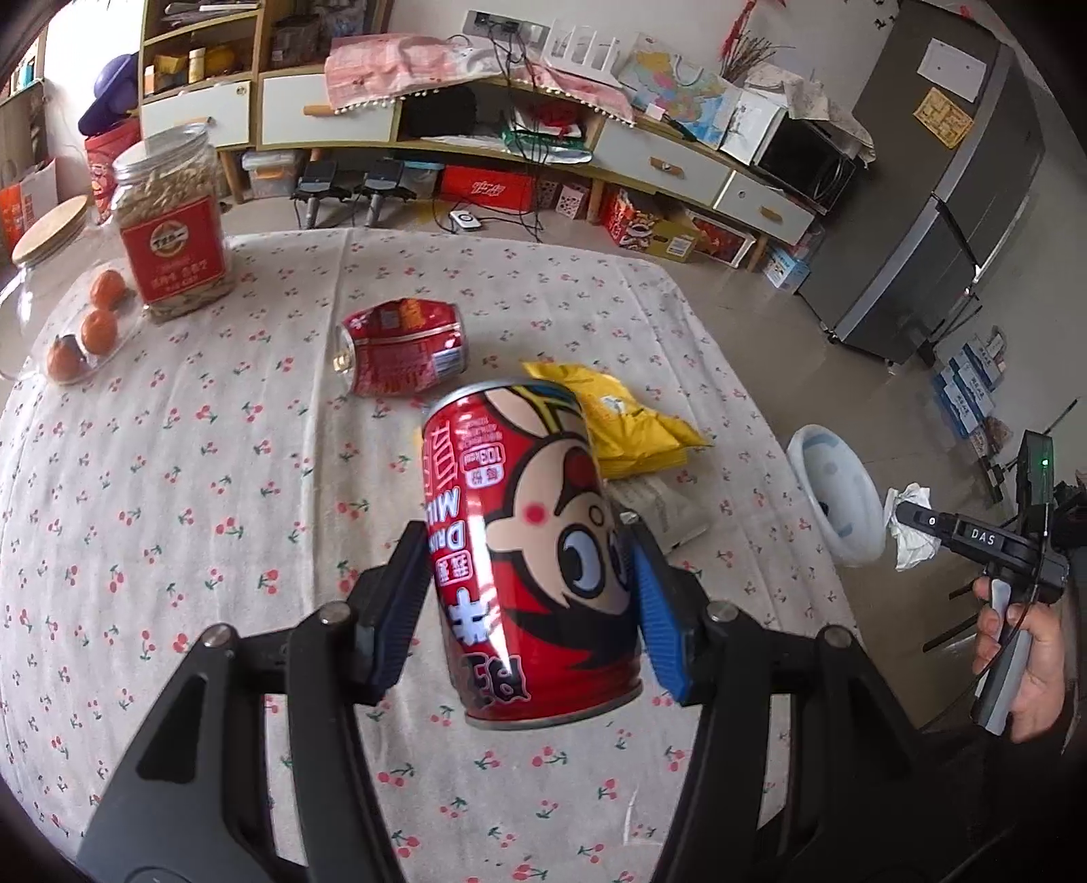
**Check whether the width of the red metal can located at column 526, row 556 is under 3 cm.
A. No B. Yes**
A. No

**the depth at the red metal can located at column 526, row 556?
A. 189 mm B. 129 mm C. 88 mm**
C. 88 mm

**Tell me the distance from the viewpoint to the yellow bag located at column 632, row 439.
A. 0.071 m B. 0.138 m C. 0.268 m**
C. 0.268 m

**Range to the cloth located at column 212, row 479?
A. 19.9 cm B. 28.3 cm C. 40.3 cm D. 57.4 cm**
A. 19.9 cm

